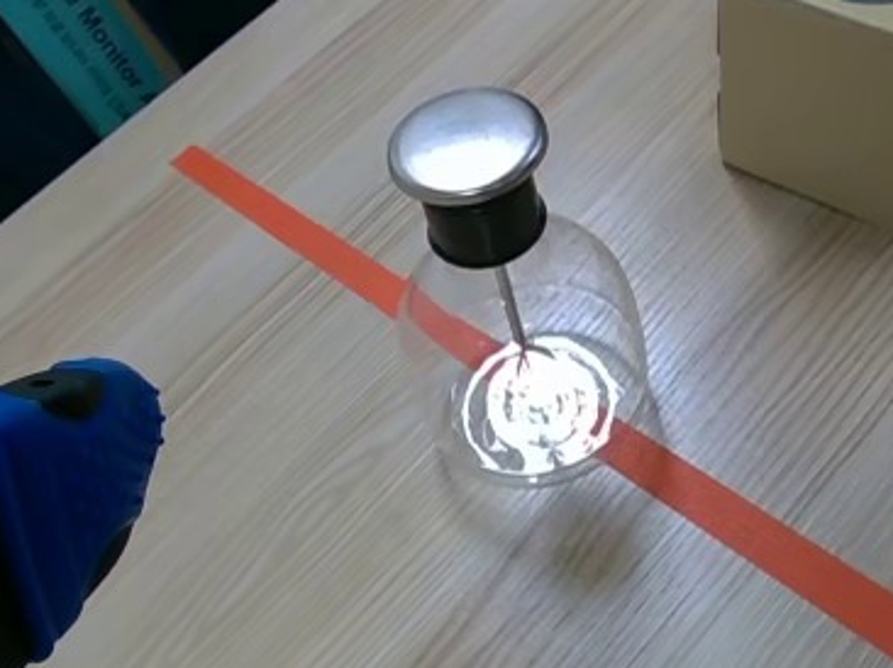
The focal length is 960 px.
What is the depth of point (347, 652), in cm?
37.4
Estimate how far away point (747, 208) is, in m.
0.448
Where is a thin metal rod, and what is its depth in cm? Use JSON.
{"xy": [503, 279], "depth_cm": 32.6}
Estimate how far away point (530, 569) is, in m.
0.374
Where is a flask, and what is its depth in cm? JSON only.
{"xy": [525, 401], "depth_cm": 35.7}
